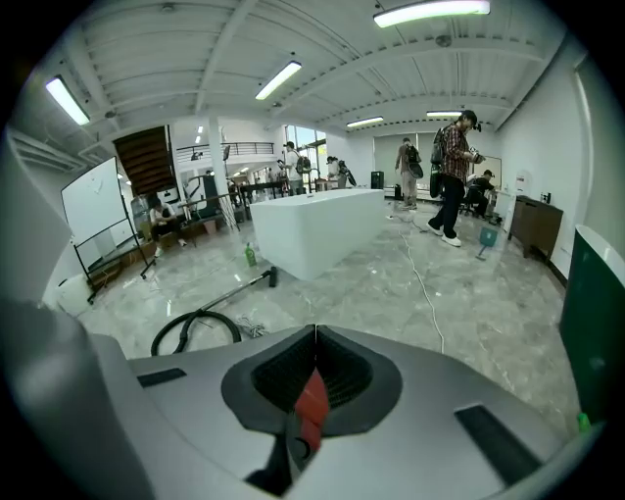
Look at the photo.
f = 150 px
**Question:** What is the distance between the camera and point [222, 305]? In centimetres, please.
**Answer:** 97.1

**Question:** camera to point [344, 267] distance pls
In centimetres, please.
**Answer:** 126.5

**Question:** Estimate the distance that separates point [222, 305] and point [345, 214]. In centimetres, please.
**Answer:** 120.7

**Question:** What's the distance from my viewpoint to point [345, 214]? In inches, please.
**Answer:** 48.2

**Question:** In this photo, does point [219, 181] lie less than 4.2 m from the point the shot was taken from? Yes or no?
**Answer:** yes

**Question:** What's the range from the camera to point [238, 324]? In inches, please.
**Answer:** 31.8

